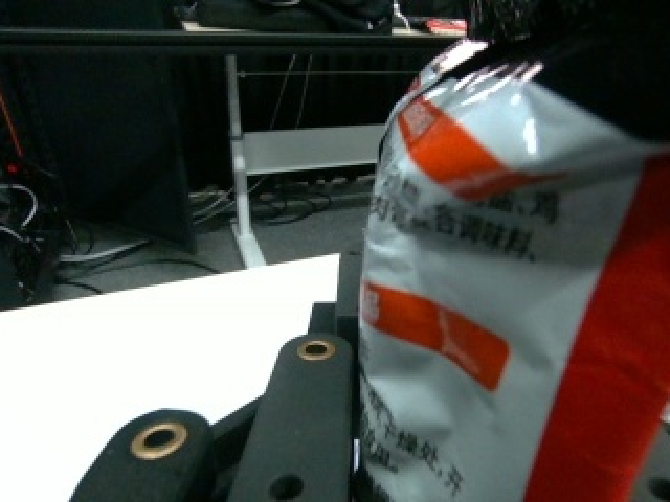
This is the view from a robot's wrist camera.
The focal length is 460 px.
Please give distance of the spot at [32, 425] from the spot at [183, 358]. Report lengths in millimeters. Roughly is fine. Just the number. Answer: 77
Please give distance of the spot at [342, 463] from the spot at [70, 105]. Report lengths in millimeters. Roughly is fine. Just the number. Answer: 1528
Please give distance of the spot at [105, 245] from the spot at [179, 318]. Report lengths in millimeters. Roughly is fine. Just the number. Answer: 1476
